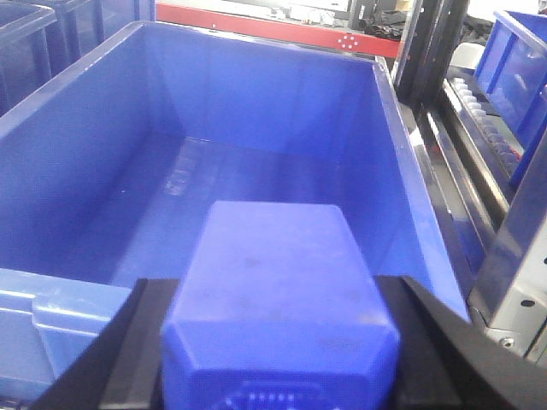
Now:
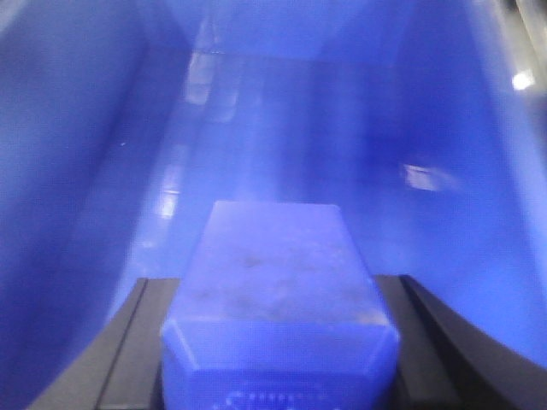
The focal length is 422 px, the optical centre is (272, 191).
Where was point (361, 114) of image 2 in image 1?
[314, 190]
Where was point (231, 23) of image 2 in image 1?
[219, 119]
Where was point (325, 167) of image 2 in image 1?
hidden
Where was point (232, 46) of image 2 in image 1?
[217, 136]
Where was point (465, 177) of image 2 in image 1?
[382, 208]
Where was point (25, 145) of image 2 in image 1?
[63, 162]
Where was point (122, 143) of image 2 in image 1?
[123, 191]
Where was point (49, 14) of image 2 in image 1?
[97, 82]
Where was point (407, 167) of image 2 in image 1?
hidden
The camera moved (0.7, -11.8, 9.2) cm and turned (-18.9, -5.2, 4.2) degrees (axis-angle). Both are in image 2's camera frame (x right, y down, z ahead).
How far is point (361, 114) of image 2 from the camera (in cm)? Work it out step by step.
Same point in image 1: (314, 190)
Lens distortion: small
Without the rotation = (314, 190) rotated by (18.9, 5.2, -4.2) degrees = (352, 39)
Shift in y = 39 − 114 = -75 px
Pixels from centre = 39 − 191 = -152 px
Depth = (focal length × move down − pixels from centre × move ahead) ÷ shift = (422 × (-11.8) − (-152) × 9.2) ÷ (-75) = (-4979.6 − (-1398.4)) ÷ (-75) = -3581.2 ÷ (-75) = 47.7 cm
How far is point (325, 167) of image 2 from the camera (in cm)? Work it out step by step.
Same point in image 1: hidden, so can't triangulate
Depth ≈ 43.5 cm
